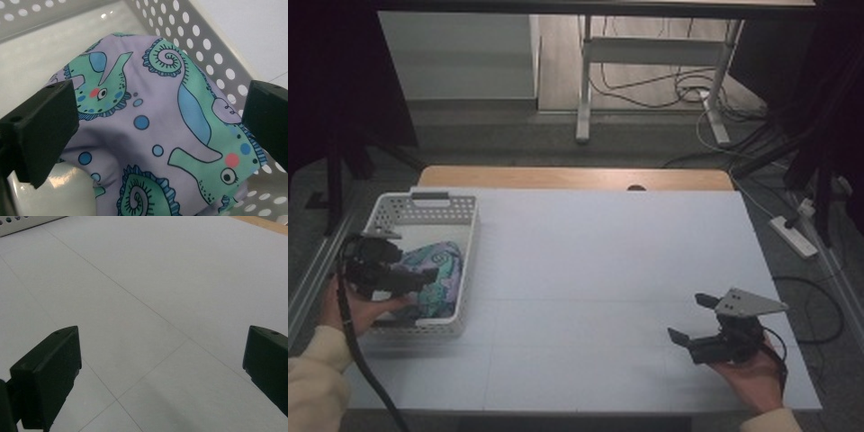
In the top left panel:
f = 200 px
Operator: Is the camera more than 0.2 m away from pixel (40, 138)? True or false?
Robot: False
Operator: Looking at this photo, is the white perforated basket seen at (207, 49) or the bunched lilac cloth seen at (158, 130) farther from where the picture was taken? Answer in a sentence.
Robot: The white perforated basket is the more distant one.
Operator: What is the Euclidean distance between pixel (30, 140) and the white perforated basket seen at (207, 49) (meters)? Tell me briefly.
Robot: Roughly 0.139 m.
Operator: Can you tell how much farther the camera is from pixel (56, 74) than from pixel (137, 188) (meters)? Tell me briefly.
Robot: Around 0.073 m, I think.
Operator: distance camera pixel (166, 88)
Give it in meters. Tell me briefly.
Robot: Roughly 0.116 m from the viewpoint.
